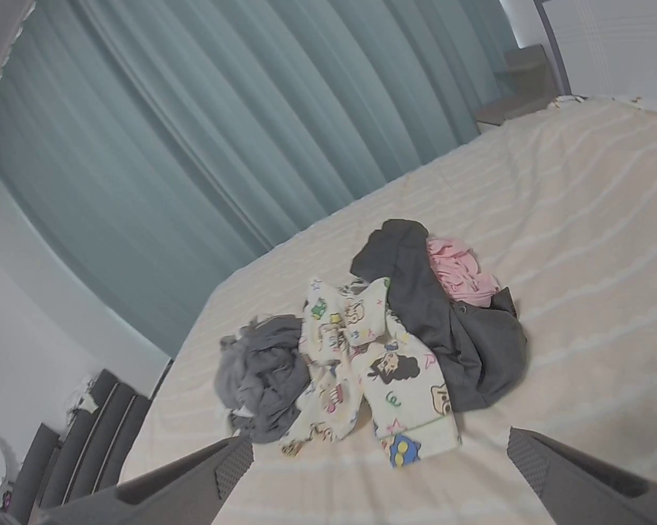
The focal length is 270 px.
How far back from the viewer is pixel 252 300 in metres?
1.019

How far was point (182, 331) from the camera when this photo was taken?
7.215 ft

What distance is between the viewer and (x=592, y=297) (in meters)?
0.253

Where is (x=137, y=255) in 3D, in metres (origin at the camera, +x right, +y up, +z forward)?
(-1.377, 0.082, 1.804)

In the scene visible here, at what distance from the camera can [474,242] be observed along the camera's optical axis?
1.640 feet

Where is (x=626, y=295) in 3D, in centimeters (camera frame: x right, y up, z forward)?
(36.6, -2.7, 21.6)

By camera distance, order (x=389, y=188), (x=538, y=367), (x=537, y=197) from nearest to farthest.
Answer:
(x=538, y=367) → (x=537, y=197) → (x=389, y=188)

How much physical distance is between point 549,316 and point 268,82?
1.423m

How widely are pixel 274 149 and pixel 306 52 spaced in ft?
1.594

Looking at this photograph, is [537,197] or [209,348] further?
[209,348]

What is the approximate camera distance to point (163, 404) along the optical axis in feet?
2.821

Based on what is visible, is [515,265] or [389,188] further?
[389,188]

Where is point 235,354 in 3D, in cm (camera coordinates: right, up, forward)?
(-19.4, -18.3, 53.4)

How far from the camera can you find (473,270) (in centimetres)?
41.8

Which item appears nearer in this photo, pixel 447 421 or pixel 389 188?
pixel 447 421

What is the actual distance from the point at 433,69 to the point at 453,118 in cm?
26.5

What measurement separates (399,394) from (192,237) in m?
1.709

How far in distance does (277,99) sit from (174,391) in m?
1.315

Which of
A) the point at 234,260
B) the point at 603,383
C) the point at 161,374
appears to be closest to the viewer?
the point at 603,383

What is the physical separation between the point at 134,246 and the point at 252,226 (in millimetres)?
942

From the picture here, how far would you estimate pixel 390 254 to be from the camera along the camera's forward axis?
0.456 metres

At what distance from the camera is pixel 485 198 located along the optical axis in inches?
23.37

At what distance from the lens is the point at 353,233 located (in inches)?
35.62
